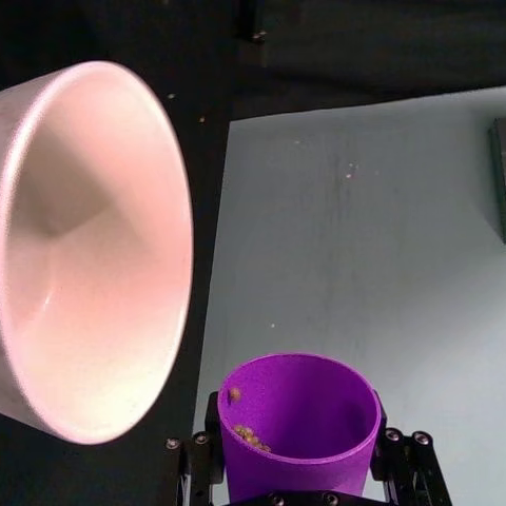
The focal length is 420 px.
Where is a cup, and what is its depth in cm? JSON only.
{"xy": [59, 213], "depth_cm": 19.9}
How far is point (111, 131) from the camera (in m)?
0.174
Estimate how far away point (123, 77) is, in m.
0.148
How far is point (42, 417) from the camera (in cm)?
11.0
